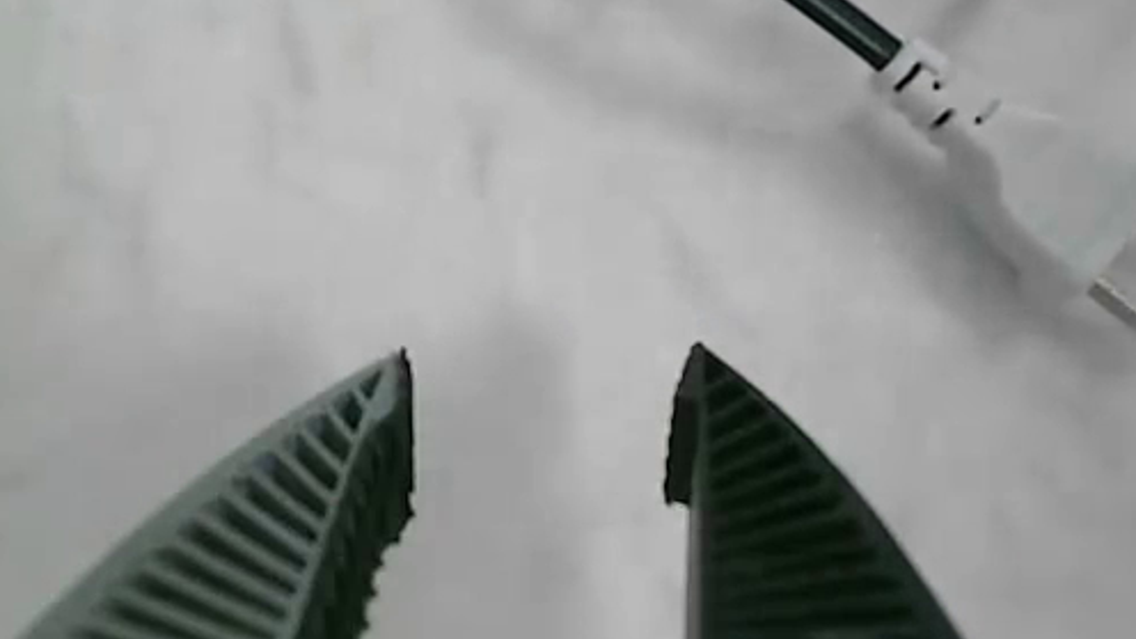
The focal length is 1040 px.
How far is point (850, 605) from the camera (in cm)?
9.2
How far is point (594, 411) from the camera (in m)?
0.136
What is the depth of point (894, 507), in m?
0.129
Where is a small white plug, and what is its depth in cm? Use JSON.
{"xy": [1054, 198], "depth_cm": 12.1}
